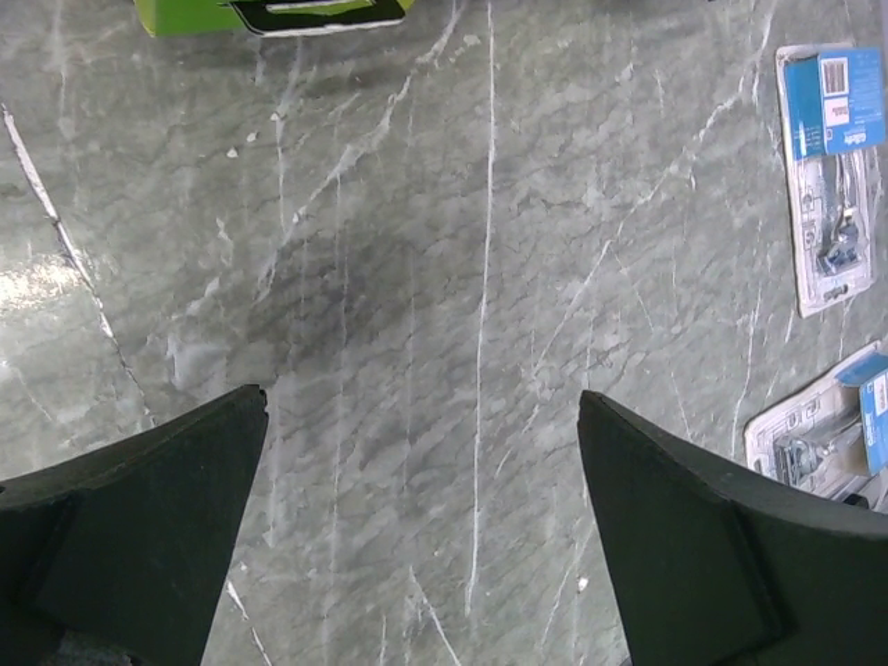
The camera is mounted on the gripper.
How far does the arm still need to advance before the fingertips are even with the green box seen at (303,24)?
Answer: around 10.1 centimetres
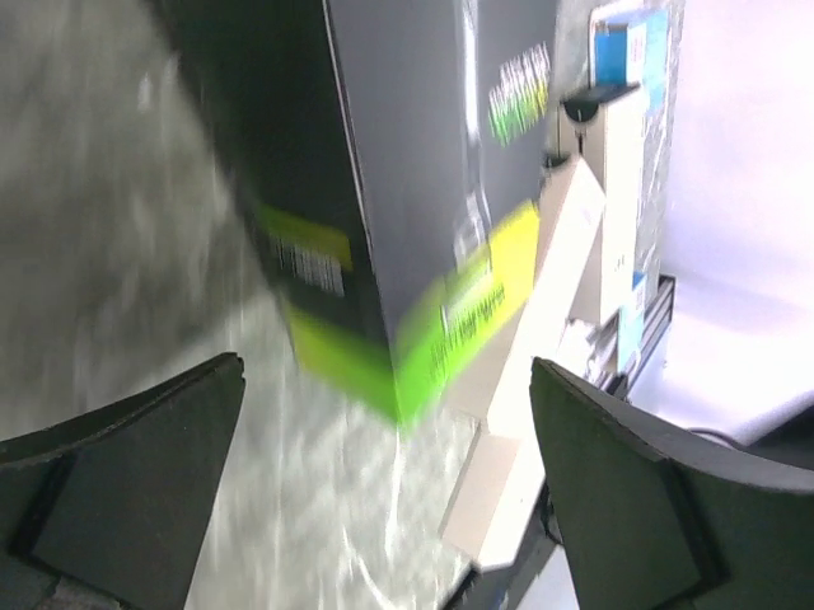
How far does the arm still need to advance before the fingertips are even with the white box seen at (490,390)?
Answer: around 6.1 centimetres
